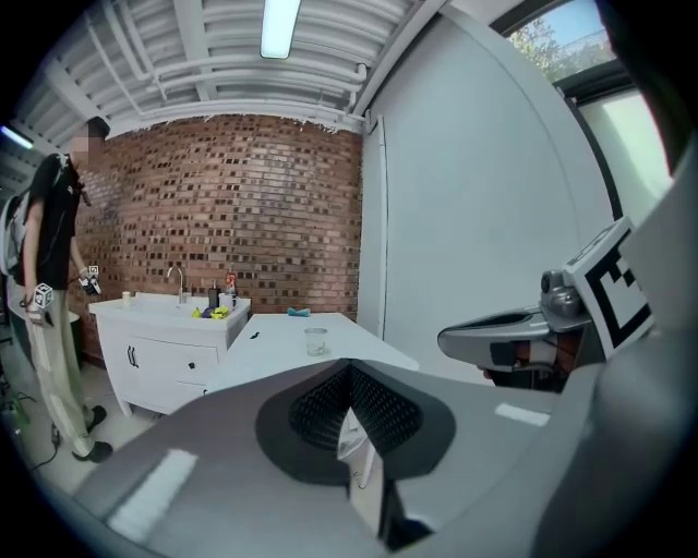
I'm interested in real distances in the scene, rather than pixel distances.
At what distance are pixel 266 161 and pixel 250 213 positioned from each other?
0.46 m

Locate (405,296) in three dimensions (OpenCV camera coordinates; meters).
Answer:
(0.293, 0.098, 0.832)

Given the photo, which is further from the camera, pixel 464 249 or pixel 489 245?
pixel 464 249

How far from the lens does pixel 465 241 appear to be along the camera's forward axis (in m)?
0.53

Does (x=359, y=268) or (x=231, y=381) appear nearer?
(x=231, y=381)

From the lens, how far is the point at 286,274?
3.842ft

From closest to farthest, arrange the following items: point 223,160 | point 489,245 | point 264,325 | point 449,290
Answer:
1. point 489,245
2. point 449,290
3. point 264,325
4. point 223,160

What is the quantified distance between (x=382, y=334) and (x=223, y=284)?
45.24 inches

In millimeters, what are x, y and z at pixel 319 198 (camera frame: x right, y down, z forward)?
(-243, -643, 1243)

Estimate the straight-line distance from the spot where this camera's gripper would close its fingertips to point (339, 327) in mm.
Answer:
763

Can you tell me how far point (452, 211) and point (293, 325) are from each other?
35.80 inches

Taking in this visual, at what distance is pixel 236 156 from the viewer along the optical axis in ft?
3.25

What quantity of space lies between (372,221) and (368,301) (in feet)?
1.94

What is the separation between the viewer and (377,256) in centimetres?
109.3

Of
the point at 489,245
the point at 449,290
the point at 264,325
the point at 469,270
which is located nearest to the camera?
the point at 489,245

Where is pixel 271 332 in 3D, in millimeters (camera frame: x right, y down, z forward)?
(-350, 246, 678)

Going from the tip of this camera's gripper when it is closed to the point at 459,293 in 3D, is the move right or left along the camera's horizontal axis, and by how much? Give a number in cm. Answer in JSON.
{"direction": "right", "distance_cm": 40.2}

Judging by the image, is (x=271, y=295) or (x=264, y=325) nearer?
(x=264, y=325)

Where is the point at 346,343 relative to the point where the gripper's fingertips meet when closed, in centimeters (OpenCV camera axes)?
(-2.0, 21.2, 52.6)

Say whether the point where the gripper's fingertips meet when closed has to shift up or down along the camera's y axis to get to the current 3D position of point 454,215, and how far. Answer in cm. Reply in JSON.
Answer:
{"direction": "up", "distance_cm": 30.3}

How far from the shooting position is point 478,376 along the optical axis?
42.9 centimetres

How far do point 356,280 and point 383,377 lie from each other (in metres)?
1.29

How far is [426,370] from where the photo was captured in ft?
2.13

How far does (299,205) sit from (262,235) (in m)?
0.37

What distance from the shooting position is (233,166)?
993 millimetres

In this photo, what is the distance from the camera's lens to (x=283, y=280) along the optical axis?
116.4 centimetres

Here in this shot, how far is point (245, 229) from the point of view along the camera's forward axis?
1060 millimetres
